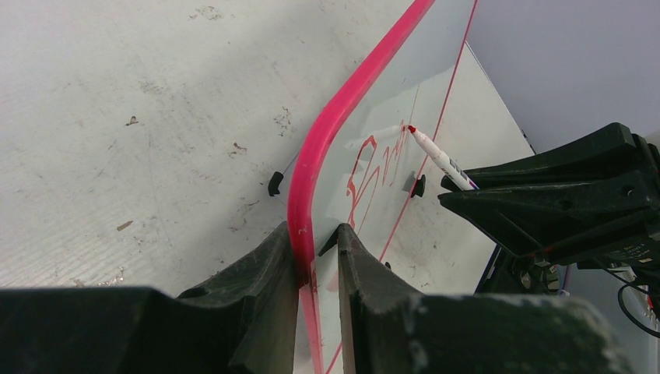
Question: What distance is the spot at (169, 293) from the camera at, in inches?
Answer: approximately 10.7 in

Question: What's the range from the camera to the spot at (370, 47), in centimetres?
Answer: approximately 50.8 cm

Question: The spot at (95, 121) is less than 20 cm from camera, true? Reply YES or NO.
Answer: NO

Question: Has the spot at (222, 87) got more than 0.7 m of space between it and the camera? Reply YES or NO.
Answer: NO

